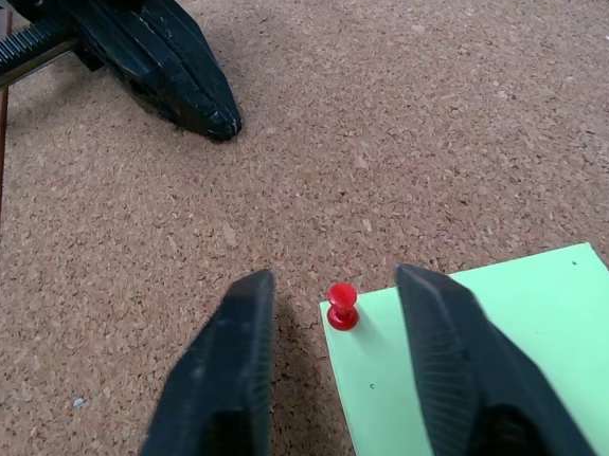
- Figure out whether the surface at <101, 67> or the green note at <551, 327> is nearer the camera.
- The green note at <551, 327>.
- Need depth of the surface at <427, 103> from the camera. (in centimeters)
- 15.3 centimeters.
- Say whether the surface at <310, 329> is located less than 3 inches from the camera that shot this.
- No.
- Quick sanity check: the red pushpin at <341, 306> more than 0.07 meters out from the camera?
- Yes.
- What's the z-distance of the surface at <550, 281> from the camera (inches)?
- 4.3 inches.
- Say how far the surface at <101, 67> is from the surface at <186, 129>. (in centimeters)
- 6.6 centimeters.
